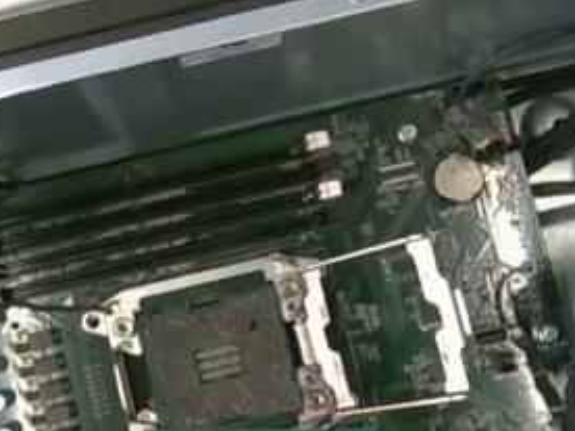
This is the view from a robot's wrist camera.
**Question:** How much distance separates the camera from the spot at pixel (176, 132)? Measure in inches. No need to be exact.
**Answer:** 13

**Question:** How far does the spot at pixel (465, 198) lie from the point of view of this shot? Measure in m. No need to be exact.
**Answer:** 0.35

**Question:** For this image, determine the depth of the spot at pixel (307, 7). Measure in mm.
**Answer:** 203

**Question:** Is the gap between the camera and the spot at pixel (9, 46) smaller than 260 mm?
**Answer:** yes

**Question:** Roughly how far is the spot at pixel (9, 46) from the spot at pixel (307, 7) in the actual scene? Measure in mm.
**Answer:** 72

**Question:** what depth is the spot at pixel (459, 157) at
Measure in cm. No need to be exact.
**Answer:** 35

